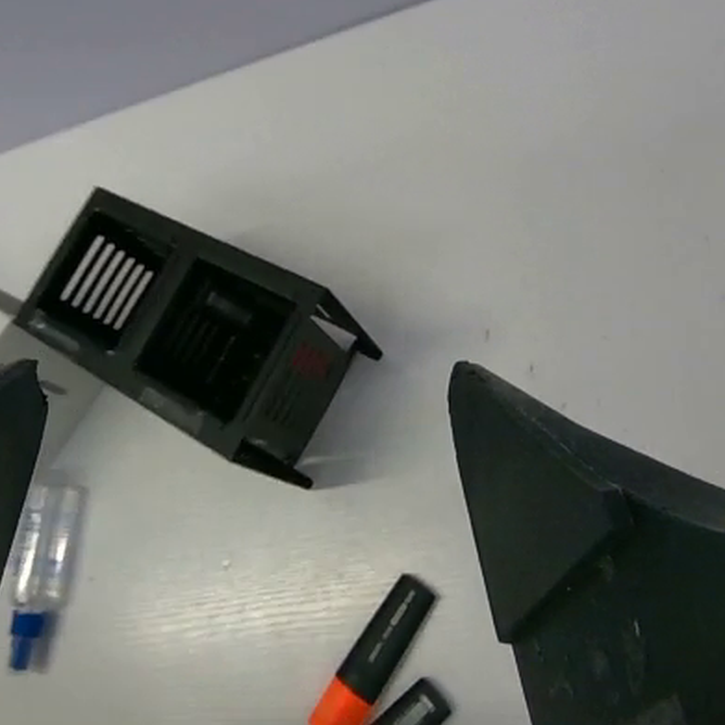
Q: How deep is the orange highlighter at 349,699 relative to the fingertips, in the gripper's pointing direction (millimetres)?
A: About 5 mm, forward only.
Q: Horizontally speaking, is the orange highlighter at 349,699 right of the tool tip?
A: Yes
